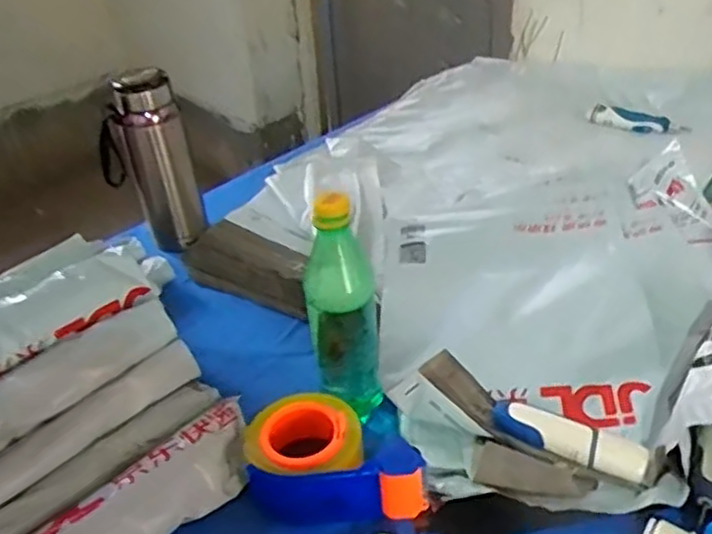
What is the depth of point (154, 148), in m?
0.90
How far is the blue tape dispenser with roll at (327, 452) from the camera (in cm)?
63.5
